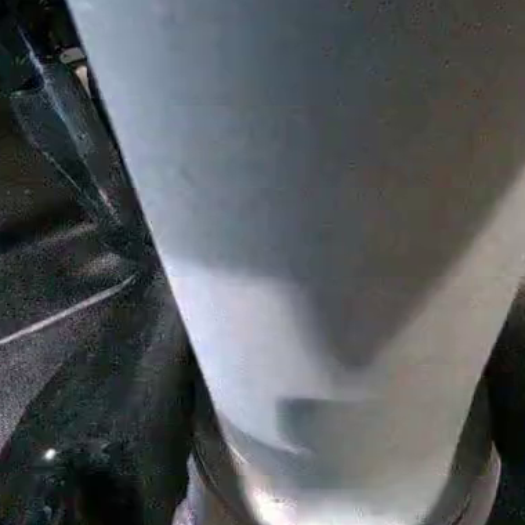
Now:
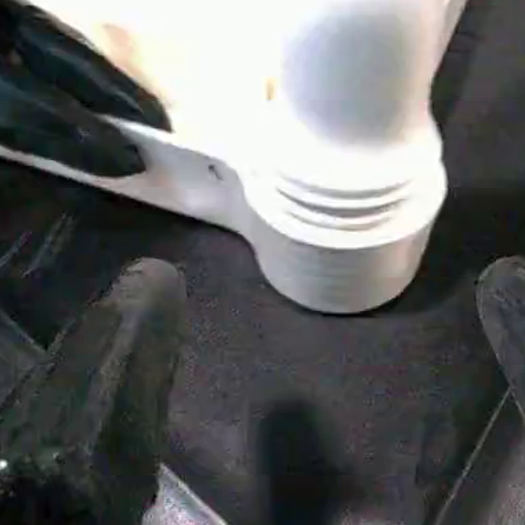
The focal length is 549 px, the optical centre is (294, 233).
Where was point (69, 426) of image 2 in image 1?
on the gripper
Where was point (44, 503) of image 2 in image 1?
on the gripper
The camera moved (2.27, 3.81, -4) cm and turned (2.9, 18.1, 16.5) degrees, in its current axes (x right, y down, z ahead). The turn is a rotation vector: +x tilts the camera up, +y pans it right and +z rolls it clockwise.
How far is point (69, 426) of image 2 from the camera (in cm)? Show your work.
Match in image 1: it moves with the camera, so can't triangulate
Depth ≈ 5.8 cm
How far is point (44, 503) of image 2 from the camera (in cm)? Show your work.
Match in image 1: it moves with the camera, so can't triangulate
Depth ≈ 5.5 cm
